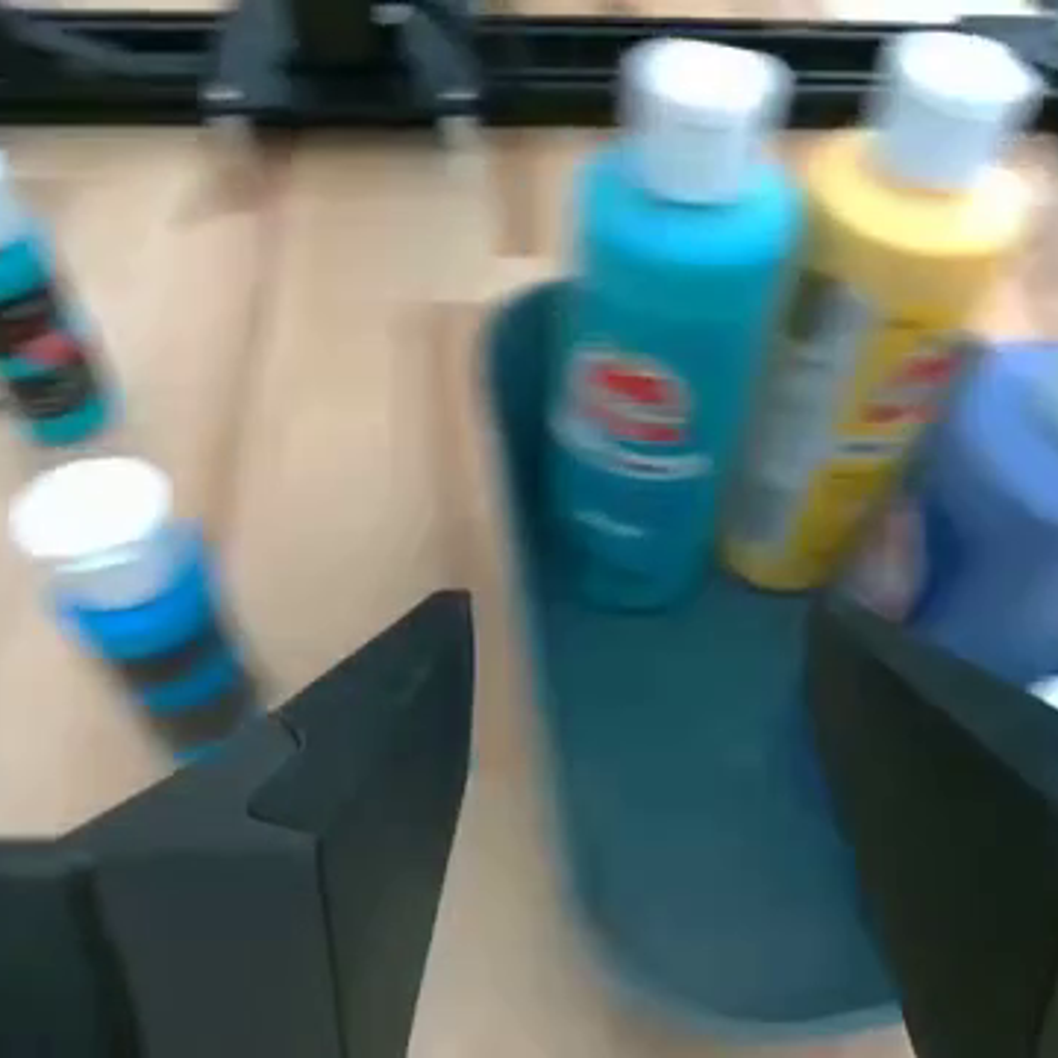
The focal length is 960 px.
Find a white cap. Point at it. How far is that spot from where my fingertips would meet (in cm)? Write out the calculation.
Where the fingertips would meet: pixel (658, 695), depth ≈ 10.9 cm
White cap: pixel (706, 89), depth ≈ 18.4 cm
Ahead = object depth - fingertip depth = 18.4 - 10.9 = 7.5 cm
Right of the fingertips ≈ 1.7 cm
Down from the fingertips ≈ -10.4 cm
Straight-line distance = √(ahead² + right² + down²) = √(7.5² + 1.7² + (-10.4)²) = 12.9 cm
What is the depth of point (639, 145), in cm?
19.4
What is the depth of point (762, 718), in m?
0.283
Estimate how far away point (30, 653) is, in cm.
28.6
